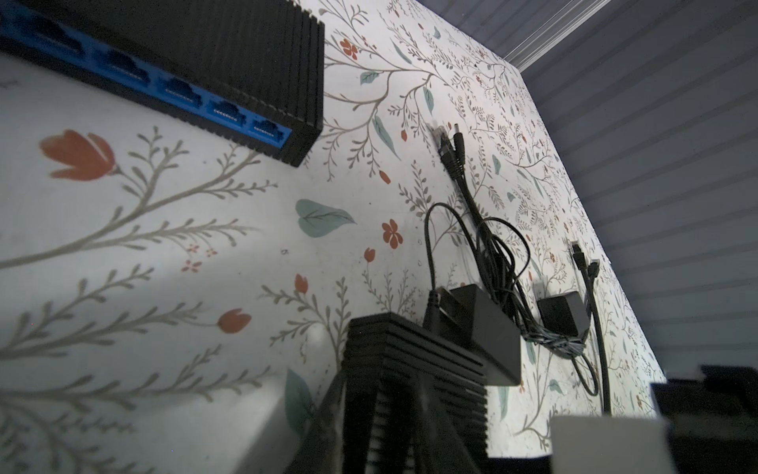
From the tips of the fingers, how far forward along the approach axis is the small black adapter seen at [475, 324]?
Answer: 4 cm
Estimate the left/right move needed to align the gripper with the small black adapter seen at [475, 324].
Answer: Right by 5 cm
